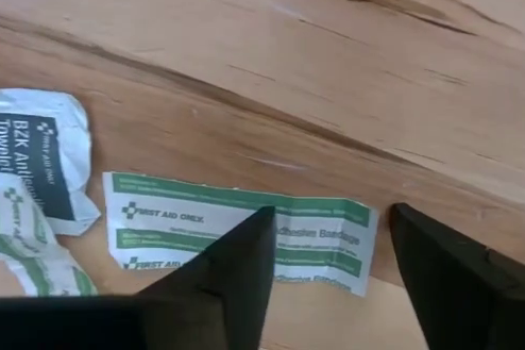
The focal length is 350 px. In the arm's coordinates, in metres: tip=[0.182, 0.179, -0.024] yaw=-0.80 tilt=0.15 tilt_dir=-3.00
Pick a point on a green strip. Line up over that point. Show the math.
Green strip: pixel (297, 206)
Spot straight below the gripper: (340, 217)
Error right in the image: about -0.012 m
Error up in the image: about 0.012 m
Image right, in the arm's axes = (cos(yaw), sin(yaw)) = (cos(-0.80), sin(-0.80)) = (0.697, -0.717)
Image up, in the arm's axes = (-sin(yaw), cos(yaw)) = (0.717, 0.697)
Move = error right * image right + error up * image up = -0.012 * (0.697, -0.717) + 0.012 * (0.717, 0.697) = (0.000, 0.017) m
Goal = tip + move = (0.182, 0.179) + (0.000, 0.017) = (0.182, 0.196) m
Length of the move = sqrt(0.000^2 + 0.017^2) = 0.017 m
Already lined up (within 0.02 m)? 0.017 < 0.02, so yes
